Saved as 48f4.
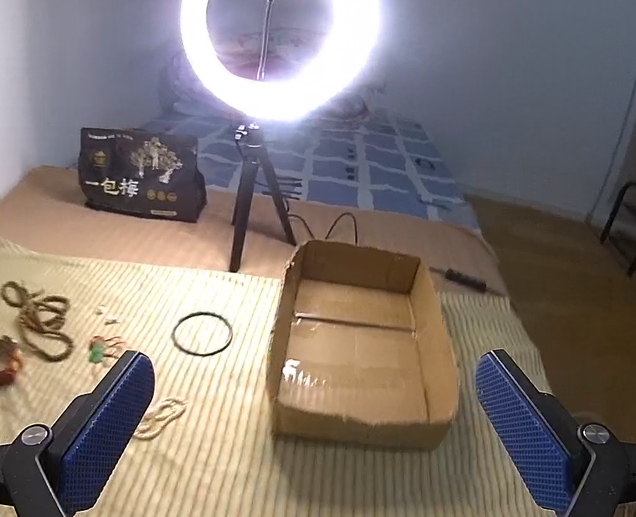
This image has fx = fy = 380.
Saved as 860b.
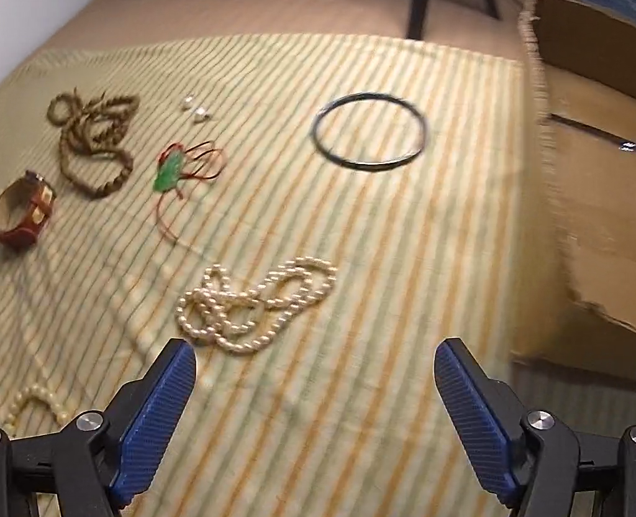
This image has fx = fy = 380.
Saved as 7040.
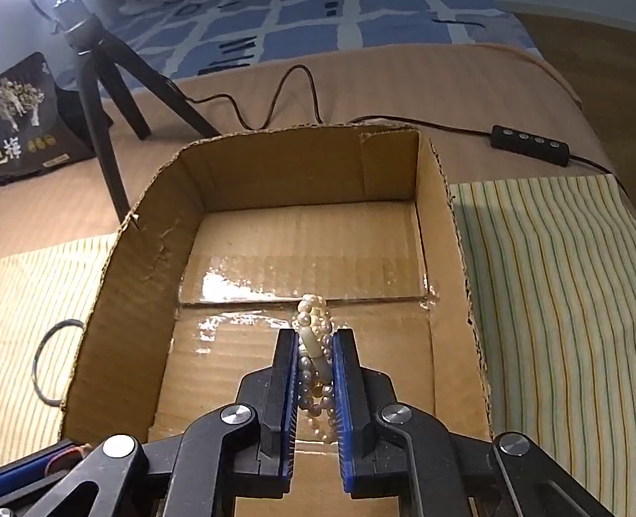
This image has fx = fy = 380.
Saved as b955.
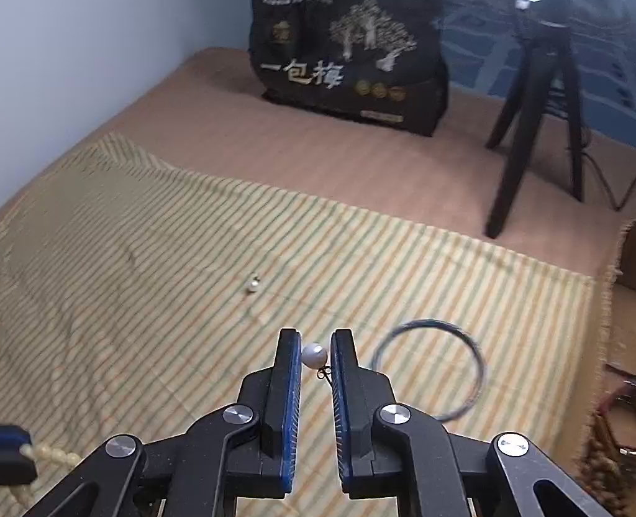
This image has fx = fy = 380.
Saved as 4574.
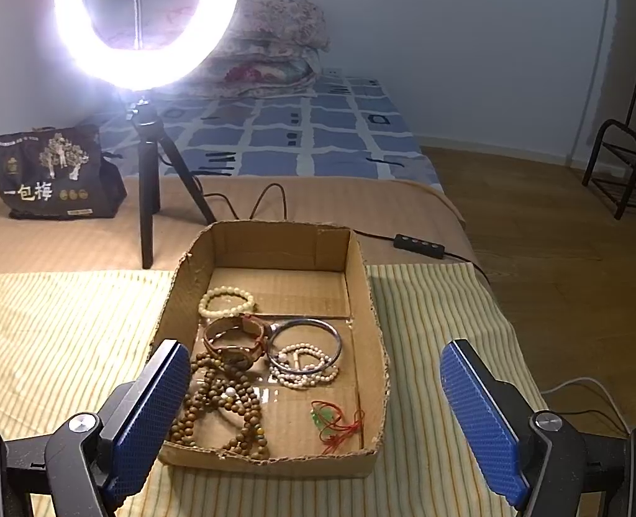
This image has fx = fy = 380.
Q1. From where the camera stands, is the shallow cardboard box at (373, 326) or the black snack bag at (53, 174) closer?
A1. shallow cardboard box

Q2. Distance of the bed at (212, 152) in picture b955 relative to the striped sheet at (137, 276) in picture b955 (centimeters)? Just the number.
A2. 17.1

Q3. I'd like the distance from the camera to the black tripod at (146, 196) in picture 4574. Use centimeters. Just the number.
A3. 42.6

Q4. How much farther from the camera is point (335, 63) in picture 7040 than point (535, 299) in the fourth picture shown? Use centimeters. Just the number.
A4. 15.1

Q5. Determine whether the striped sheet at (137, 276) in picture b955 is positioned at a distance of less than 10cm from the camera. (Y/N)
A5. N

